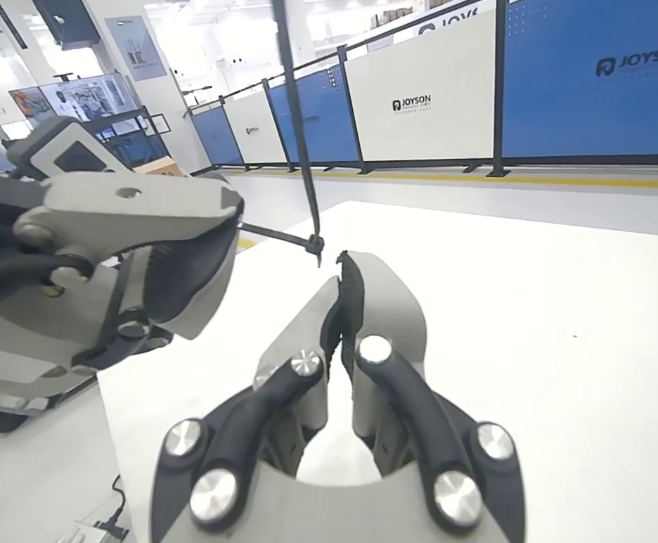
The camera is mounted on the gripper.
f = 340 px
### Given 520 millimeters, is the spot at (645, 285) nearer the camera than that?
yes

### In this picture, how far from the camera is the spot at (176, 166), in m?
roughly 1.709 meters

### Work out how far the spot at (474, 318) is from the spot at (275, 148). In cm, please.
roughly 403.9 centimeters

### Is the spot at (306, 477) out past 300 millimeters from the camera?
no

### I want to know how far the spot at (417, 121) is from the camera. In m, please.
roughly 2.561 meters

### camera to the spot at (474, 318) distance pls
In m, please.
roughly 0.334 meters

